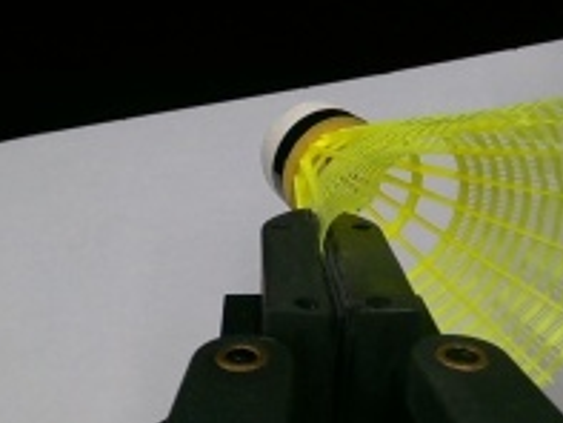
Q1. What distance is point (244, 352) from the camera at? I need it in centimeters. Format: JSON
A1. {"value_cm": 7.5}

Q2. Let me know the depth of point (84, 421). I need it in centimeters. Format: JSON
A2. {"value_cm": 26.5}

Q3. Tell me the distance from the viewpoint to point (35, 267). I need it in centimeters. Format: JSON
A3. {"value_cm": 34.4}

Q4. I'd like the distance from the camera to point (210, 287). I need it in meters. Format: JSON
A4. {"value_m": 0.304}

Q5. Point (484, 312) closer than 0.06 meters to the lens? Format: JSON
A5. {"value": false}

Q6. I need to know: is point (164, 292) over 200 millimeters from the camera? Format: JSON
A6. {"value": true}

